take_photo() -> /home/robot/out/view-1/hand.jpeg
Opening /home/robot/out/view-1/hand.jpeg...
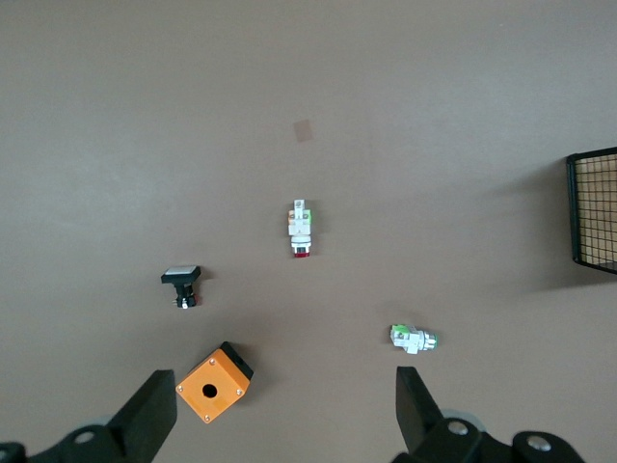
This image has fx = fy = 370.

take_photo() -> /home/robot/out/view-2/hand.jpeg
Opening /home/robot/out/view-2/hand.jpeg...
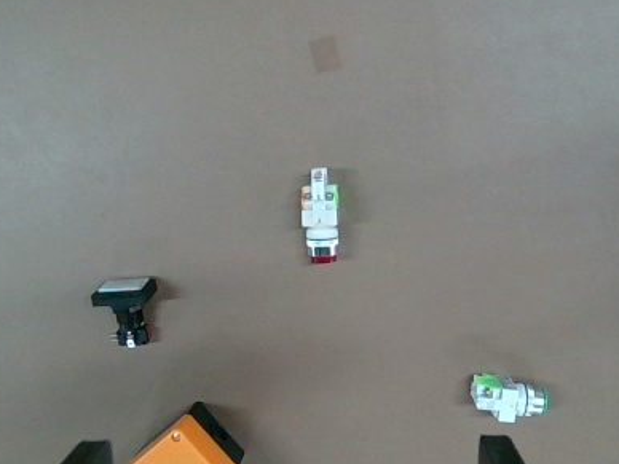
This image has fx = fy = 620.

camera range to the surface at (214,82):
0.554 m
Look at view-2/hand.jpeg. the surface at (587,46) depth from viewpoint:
0.515 m
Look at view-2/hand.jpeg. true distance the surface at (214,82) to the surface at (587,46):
0.327 m
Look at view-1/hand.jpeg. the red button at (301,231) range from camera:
0.530 m
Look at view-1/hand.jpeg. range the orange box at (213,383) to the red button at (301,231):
0.249 m
